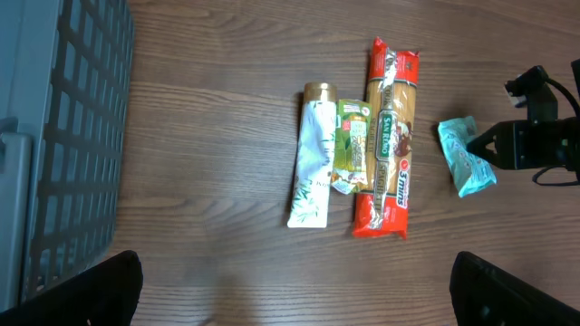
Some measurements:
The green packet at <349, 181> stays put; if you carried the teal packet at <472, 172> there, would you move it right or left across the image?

Left

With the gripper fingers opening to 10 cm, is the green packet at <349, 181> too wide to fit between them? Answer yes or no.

No

